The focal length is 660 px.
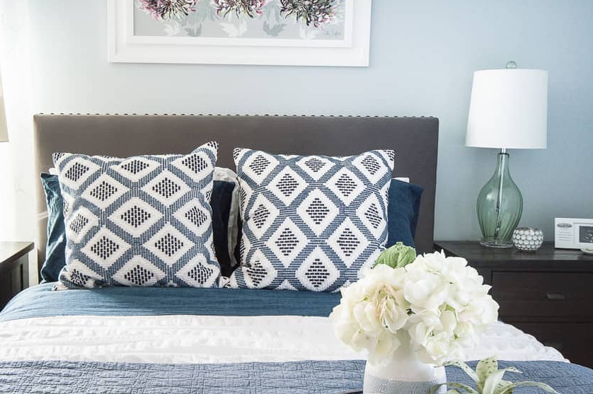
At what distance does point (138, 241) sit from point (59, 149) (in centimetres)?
89

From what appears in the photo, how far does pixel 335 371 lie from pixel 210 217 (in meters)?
0.92

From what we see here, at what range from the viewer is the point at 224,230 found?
7.78 ft

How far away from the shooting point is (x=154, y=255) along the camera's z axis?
2073 mm

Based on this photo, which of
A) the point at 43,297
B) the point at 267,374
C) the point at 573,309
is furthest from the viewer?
the point at 573,309

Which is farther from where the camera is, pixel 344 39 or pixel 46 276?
pixel 344 39

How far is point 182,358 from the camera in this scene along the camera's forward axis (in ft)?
4.88

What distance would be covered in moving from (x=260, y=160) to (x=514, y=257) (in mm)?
1115

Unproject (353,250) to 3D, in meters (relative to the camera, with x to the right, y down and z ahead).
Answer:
(0.18, 0.17, 2.13)

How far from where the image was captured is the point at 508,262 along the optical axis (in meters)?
2.62

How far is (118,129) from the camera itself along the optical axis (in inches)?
108

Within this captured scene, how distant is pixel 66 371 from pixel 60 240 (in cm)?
97

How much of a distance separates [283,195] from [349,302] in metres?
1.15

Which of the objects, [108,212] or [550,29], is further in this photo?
[550,29]

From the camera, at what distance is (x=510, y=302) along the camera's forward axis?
2643mm

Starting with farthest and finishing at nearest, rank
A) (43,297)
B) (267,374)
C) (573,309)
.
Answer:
(573,309) → (43,297) → (267,374)

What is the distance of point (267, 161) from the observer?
230 cm

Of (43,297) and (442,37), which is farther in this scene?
(442,37)

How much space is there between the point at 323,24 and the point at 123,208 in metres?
1.33

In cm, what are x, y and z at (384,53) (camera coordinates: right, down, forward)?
(39, -64, 299)

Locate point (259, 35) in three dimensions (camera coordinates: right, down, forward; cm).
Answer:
(-16, -71, 290)

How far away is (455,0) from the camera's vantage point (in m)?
3.01

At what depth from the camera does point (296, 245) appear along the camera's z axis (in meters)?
2.13
